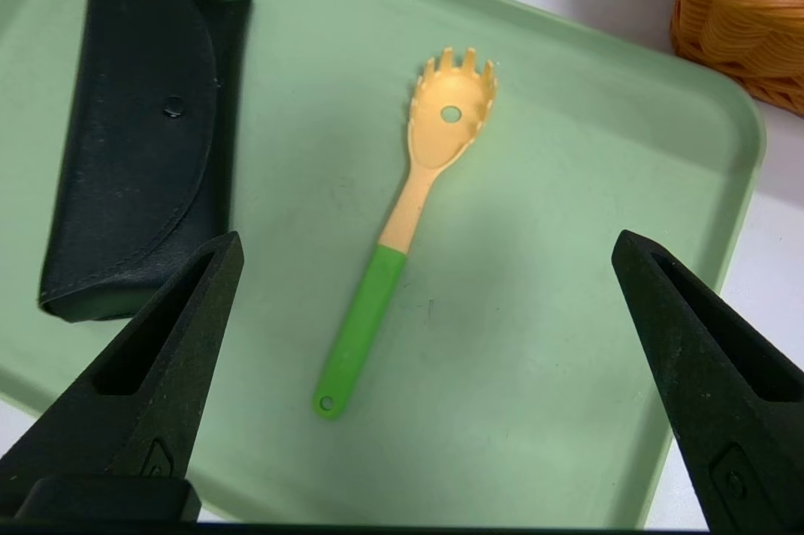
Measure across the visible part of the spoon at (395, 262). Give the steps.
Physical size ~ 17.8 cm
Endpoints: (344, 410), (470, 48)
Size in pixels = sqrt((470 - 344)**2 + (410 - 48)**2) = 383 px
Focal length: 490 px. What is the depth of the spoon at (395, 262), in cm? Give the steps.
Distance = focal length * physical size / size in pixels = 490 * 17.8 / 383 = 22.8 cm
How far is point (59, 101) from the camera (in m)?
0.251
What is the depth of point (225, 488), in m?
0.206
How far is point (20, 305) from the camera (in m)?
0.229
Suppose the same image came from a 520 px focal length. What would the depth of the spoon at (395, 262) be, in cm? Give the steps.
Distance = focal length * physical size / size in pixels = 520 * 17.8 / 383 = 24.2 cm
